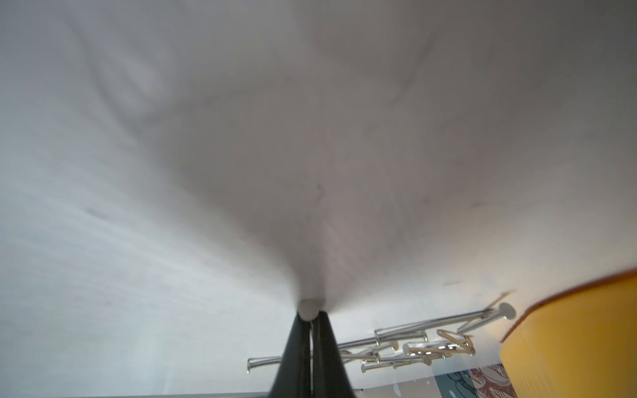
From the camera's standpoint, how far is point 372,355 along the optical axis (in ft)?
0.57

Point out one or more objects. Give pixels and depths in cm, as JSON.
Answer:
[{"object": "single nail", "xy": [309, 307], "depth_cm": 8.5}]

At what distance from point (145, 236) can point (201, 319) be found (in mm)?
53

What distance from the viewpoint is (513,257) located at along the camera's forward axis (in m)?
0.08

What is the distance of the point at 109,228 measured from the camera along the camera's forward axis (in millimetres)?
44

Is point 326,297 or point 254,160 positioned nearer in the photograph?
point 254,160

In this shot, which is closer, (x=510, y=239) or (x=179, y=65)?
(x=179, y=65)

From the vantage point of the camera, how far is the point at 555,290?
11.8 cm

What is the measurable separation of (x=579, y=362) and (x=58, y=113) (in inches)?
7.87

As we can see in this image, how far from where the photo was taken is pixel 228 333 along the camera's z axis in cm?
10.2

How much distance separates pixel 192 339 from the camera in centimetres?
10.1

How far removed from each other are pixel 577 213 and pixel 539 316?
0.11 metres

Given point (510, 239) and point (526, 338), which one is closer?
point (510, 239)

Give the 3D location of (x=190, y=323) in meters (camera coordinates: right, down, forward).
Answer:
(-0.048, 0.047, 0.086)

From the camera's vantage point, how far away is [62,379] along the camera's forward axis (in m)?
0.13

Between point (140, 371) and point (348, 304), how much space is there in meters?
0.14

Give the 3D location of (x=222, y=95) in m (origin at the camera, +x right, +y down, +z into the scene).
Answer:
(-0.012, -0.012, 0.029)

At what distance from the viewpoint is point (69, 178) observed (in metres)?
0.04
